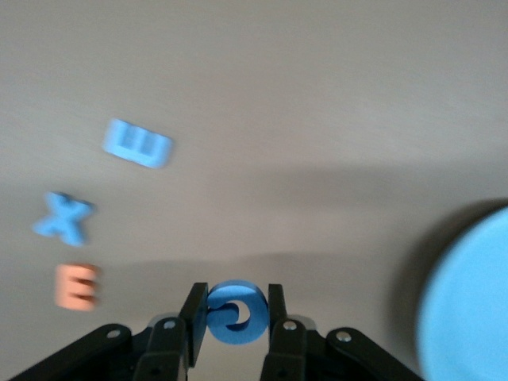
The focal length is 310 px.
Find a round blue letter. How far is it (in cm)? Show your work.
Position in the image: (236, 314)
Endpoints: (237, 280), (237, 344)
Size in pixels = 344 - 280 = 64 px
Real size: about 3.1 cm
Distance = focal length * real size / size in pixels = 310 * 3.1 / 64 = 15.0 cm
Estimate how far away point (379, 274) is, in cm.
24.0
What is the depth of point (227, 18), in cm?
21.3
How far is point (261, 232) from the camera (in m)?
0.230
